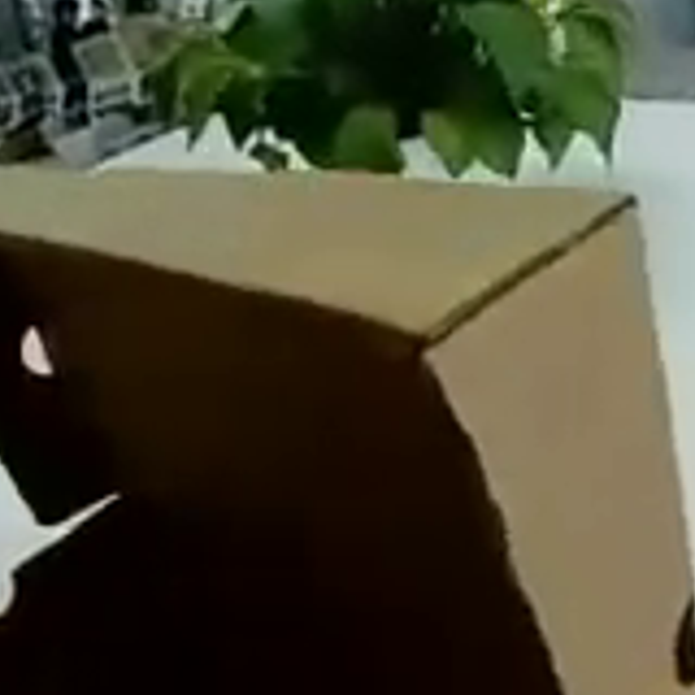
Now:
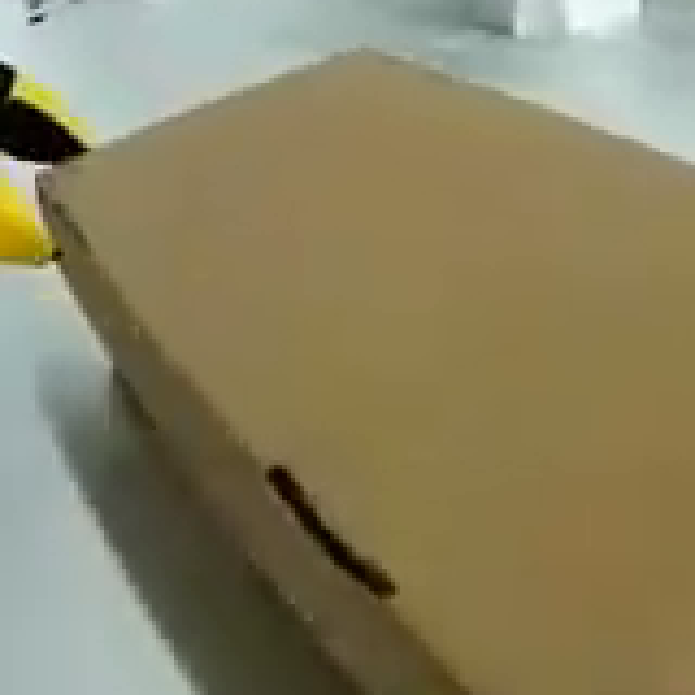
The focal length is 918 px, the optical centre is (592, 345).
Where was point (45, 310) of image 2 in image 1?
hidden
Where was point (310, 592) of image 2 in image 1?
out of view
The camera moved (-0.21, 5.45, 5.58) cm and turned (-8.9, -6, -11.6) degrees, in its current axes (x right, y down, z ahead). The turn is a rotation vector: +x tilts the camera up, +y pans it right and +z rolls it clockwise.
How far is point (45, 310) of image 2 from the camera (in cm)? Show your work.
Same point in image 1: hidden, so can't triangulate
Depth ≈ 38.4 cm
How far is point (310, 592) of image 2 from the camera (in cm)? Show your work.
Same point in image 1: out of view, so can't triangulate
Depth ≈ 16.5 cm
